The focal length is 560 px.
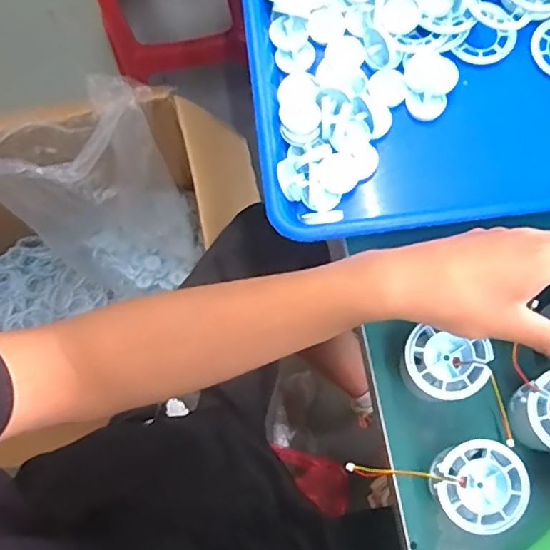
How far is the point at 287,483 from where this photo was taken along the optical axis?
56.4 cm

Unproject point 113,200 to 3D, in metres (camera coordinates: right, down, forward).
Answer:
(-0.248, -0.112, 0.916)

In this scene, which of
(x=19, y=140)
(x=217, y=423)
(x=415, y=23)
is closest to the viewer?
(x=415, y=23)

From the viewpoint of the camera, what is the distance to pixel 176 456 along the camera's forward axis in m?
0.53

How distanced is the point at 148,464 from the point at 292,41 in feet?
1.27

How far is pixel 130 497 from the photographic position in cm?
48.5

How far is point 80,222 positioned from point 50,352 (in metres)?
0.75

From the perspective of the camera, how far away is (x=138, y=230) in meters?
1.02

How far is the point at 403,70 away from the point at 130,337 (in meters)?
0.30

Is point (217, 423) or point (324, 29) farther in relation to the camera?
point (217, 423)

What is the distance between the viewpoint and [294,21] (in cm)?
47.4

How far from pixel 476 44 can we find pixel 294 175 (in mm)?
188

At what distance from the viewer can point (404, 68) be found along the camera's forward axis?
1.498ft

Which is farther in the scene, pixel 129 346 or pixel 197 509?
pixel 197 509

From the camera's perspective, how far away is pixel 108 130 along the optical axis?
829mm

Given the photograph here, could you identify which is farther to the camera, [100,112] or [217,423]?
[100,112]

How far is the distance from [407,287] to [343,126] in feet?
0.54

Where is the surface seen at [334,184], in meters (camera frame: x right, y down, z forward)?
(0.046, -0.068, 0.434)

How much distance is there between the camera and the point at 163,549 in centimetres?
47.0

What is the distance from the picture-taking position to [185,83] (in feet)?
4.09

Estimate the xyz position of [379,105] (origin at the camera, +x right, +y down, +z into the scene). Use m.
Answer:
(0.084, -0.131, 0.448)

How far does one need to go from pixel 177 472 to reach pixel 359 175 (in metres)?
0.31

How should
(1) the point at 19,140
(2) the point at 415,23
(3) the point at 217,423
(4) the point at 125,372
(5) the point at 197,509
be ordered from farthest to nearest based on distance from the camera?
(1) the point at 19,140 → (3) the point at 217,423 → (5) the point at 197,509 → (2) the point at 415,23 → (4) the point at 125,372
